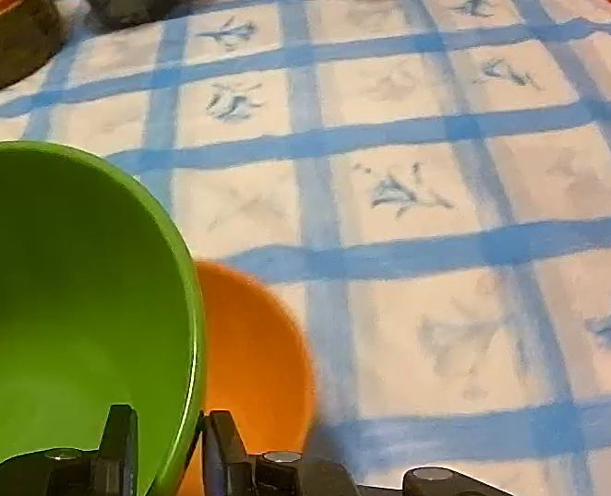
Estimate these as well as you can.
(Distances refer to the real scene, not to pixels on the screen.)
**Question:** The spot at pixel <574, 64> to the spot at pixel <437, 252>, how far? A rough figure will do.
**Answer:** The distance of the spot at pixel <574, 64> from the spot at pixel <437, 252> is about 9 inches.

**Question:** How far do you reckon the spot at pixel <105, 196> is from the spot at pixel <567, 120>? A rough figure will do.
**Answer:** The spot at pixel <567, 120> lies at a distance from the spot at pixel <105, 196> of about 16 inches.

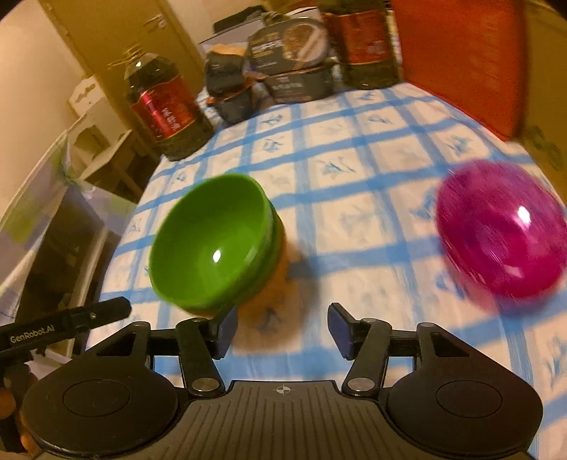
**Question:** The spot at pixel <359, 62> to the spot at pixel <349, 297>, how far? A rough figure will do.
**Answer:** The distance of the spot at pixel <359, 62> from the spot at pixel <349, 297> is about 21 inches.

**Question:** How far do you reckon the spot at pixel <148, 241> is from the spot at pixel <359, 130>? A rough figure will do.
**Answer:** The spot at pixel <359, 130> lies at a distance from the spot at pixel <148, 241> of about 18 inches.

